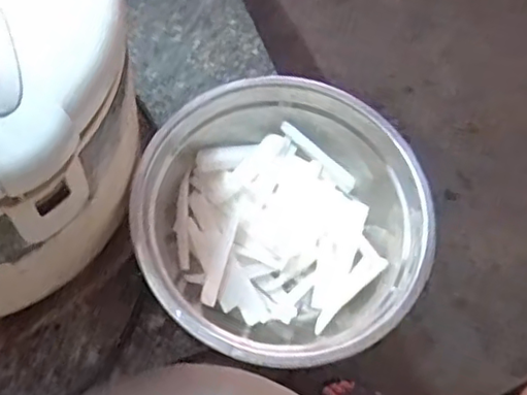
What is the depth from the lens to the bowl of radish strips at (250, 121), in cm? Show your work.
Opposite edges: (129, 222), (435, 222)
Real size across the line of sight ≈ 24.8 cm
Size in the image = 435 - 129 = 306 px
Focal length ≈ 650 px
Depth = focal length · real size / size in the image = 650 · 24.8 / 306 = 52.7 cm
